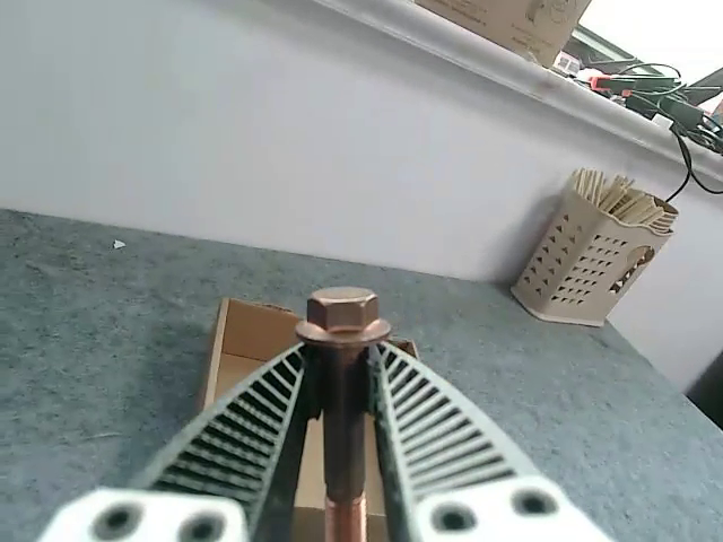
Give me the depth of the copper-coloured hex-head bolt at pixel (x=341, y=322). Use cm.
About 11.9 cm.

Figure out whether the point at (x=146, y=194) or the point at (x=441, y=425) is nearer the camera.
The point at (x=441, y=425).

Of the point at (x=295, y=256) and the point at (x=598, y=169), which is a longer way from the camera?
The point at (x=598, y=169).

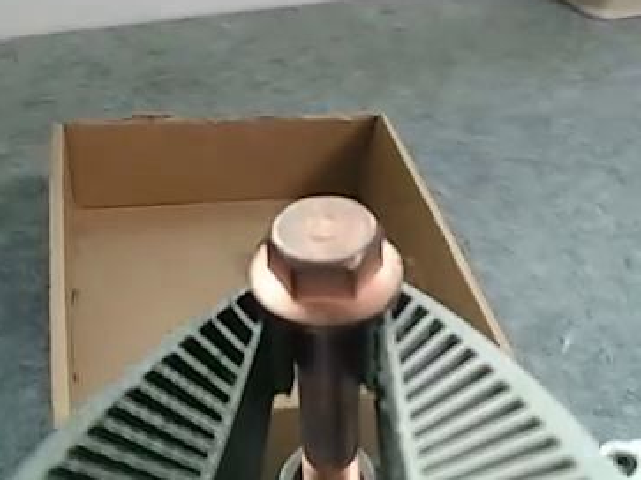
Give me the depth of the point at (x=541, y=80). Use cm.
About 55.5 cm.

Figure out whether the point at (x=512, y=189) or the copper bolt at pixel (x=324, y=262) is nearer the camera.
The copper bolt at pixel (x=324, y=262).

Of the point at (x=279, y=154) and the point at (x=437, y=323), which is a longer way from the camera?
The point at (x=279, y=154).

